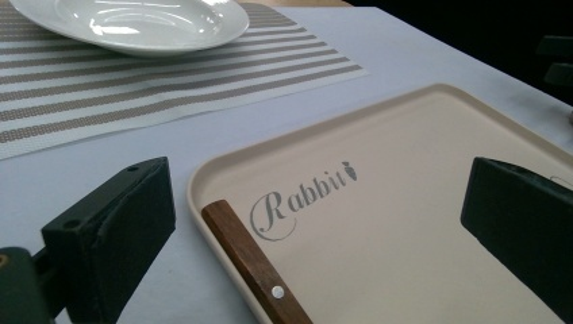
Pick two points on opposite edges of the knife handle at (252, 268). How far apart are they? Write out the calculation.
Real size ≈ 1.4 cm
Opposite edges: (242, 276), (266, 259)
Size in the image = √((266 - 242)² + (276 - 259)²) = 29 px
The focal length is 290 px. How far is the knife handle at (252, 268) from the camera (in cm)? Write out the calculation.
Distance = focal length × real size / size in the image = 290 × 1.4 / 29 = 14.0 cm
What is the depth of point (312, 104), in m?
0.30
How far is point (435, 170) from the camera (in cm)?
25.8
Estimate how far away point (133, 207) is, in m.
0.07
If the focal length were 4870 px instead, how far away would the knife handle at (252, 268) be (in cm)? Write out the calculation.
Distance = focal length × real size / size in the image = 4870 × 1.4 / 29 = 235.1 cm
